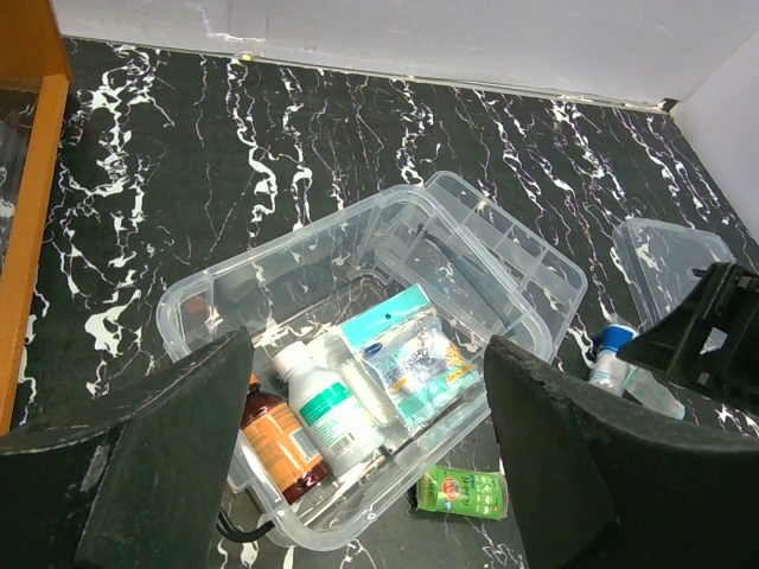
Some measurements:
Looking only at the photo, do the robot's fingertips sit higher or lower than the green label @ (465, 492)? In the photo, the robot's fingertips appear higher than the green label @ (465, 492).
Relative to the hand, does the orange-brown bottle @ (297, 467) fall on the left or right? Should be left.
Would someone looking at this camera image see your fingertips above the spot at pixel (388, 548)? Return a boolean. True.
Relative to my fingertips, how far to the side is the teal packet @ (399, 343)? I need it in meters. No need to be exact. Probably 0.02 meters to the right.
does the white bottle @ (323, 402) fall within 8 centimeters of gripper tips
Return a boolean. False
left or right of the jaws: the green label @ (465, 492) Pretty sure it's right.
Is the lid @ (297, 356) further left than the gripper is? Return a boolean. True
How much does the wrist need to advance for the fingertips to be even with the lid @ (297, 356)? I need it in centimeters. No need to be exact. That'd be 10 centimeters.
